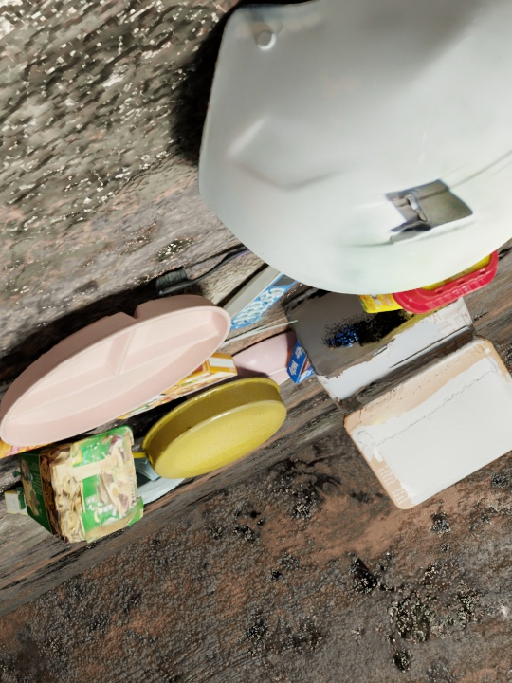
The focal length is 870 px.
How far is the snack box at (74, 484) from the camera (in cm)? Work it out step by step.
Edge pixels: (8, 511), (136, 476)
Real size ≈ 15.5 cm
Apparent size = √((136 - 8)² + (511 - 476)²) = 133 px
Depth = focal length · real size / apparent size = 870 · 15.5 / 133 = 101.4 cm
